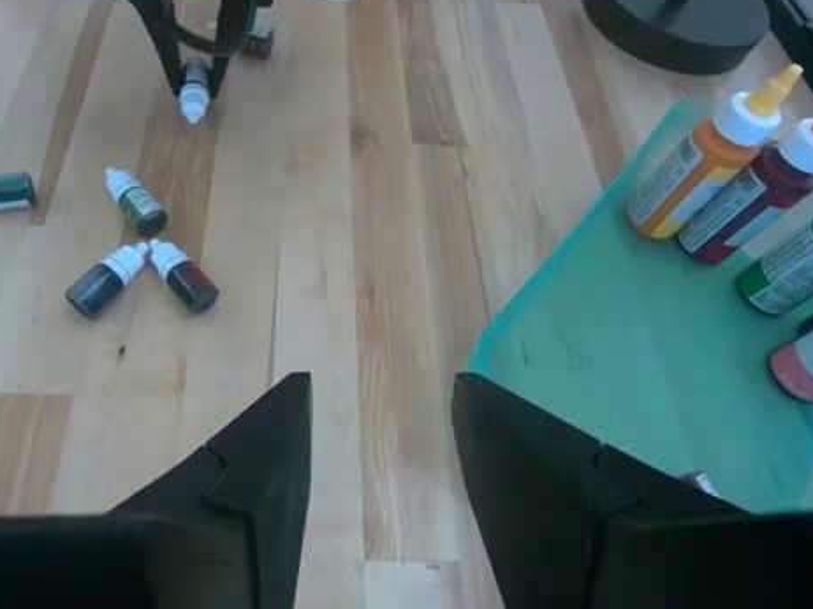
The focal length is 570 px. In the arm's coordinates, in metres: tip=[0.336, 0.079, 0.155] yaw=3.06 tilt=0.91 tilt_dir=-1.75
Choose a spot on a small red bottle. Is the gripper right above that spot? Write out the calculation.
Small red bottle: pixel (794, 161)
Where the gripper would land: (301, 535)
Offset right in the image ≈ 0.246 m
Offset up in the image ≈ 0.174 m
Image right, in the arm's axes = (cos(yaw), sin(yaw)) = (cos(3.06), sin(3.06)) = (-0.997, 0.082)
Image up, in the arm's axes = (-sin(yaw), cos(yaw)) = (-0.082, -0.997)
Move = offset right * image right + offset up * image up = 0.246 * (-0.997, 0.082) + 0.174 * (-0.082, -0.997) = (-0.260, -0.153) m
Goal = tip + move = (0.336, 0.079) + (-0.260, -0.153) = (0.076, -0.074) m
Length of the move = sqrt((-0.260)^2 + (-0.153)^2) = 0.302 m
Lined up (within 0.02 m)? 0.302 >= 0.02, so no
